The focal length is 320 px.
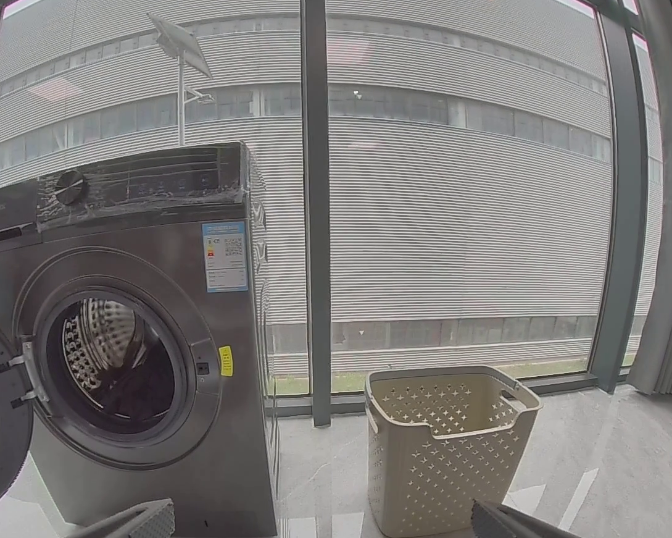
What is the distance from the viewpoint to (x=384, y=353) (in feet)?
4.025

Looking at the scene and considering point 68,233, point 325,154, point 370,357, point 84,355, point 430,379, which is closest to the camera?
point 68,233

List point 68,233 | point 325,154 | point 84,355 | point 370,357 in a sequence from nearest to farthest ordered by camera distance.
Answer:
1. point 68,233
2. point 84,355
3. point 325,154
4. point 370,357

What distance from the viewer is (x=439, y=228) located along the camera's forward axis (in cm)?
118.2

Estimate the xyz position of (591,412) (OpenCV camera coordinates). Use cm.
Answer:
(116.9, 57.4, 112.5)

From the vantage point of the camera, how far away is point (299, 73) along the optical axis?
1.109m

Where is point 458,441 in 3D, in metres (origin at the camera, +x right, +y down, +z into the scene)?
(0.248, 0.327, 0.547)

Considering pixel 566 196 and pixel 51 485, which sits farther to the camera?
pixel 566 196

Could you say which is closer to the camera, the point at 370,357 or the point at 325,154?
the point at 325,154

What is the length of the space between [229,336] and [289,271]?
2.098 feet

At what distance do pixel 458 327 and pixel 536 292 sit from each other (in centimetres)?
40.5

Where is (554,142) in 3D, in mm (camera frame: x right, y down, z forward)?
(920, -573, 1223)

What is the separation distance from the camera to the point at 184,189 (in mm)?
463

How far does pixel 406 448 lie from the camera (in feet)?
1.778

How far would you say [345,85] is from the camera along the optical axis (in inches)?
42.13

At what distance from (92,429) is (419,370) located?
0.778m

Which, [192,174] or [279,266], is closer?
[192,174]

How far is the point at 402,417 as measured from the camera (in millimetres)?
786

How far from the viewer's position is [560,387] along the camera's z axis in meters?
1.338

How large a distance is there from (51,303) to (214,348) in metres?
0.326

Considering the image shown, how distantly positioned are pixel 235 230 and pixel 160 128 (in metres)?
0.861

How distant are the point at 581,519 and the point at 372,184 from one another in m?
1.216

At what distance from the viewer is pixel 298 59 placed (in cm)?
110.2
